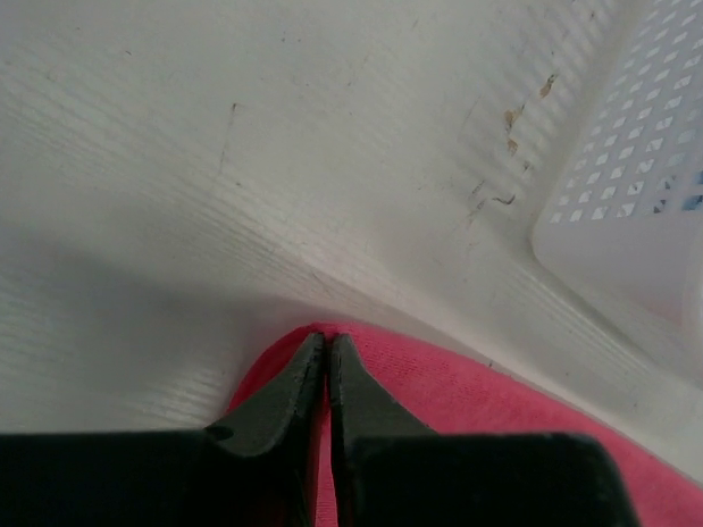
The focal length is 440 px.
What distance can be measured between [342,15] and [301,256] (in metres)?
0.098

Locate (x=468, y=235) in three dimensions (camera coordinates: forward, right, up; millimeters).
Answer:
(222, 59, 14)

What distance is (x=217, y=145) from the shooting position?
0.531 feet

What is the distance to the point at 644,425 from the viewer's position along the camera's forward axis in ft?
1.069

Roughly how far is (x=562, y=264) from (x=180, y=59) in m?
0.187

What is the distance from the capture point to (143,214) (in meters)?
0.154

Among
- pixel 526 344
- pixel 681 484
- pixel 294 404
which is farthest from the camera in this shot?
pixel 681 484

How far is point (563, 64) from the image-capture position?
0.777ft

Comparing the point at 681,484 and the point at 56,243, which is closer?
the point at 56,243

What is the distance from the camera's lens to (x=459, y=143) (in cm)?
21.2

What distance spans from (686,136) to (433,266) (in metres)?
0.113

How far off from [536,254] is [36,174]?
0.219 meters

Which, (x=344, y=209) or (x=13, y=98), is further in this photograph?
(x=344, y=209)

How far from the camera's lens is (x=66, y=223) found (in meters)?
0.144

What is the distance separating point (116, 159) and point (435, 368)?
0.482 feet

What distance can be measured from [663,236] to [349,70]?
0.436 ft

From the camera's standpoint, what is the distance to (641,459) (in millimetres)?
276

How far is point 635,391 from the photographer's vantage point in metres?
0.313

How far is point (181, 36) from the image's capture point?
0.152 metres

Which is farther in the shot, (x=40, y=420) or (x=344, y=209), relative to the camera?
(x=344, y=209)

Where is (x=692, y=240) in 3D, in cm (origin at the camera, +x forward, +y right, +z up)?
(13.7, 10.7, 0.7)

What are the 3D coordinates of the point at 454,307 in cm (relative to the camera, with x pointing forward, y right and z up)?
(22.4, 5.2, -2.2)

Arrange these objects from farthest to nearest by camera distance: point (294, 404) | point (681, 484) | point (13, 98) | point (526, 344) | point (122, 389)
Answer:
point (681, 484) → point (526, 344) → point (122, 389) → point (13, 98) → point (294, 404)
